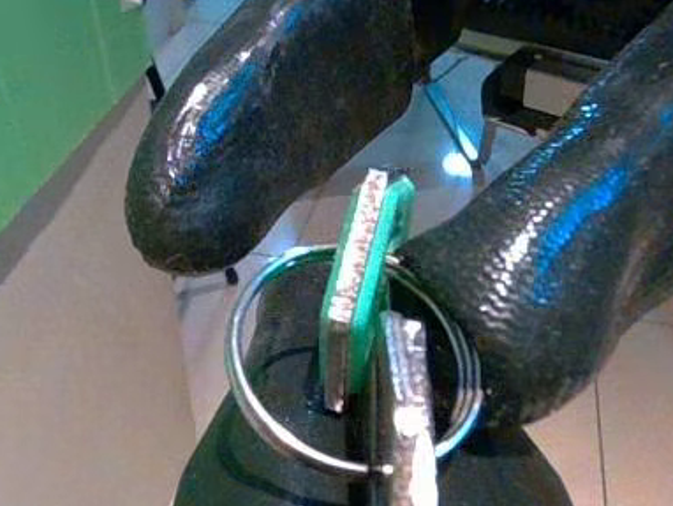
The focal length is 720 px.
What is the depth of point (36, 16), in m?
0.432
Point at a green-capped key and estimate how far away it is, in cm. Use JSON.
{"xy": [376, 224], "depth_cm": 6.9}
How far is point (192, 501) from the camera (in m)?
0.070
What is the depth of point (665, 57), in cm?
7.8
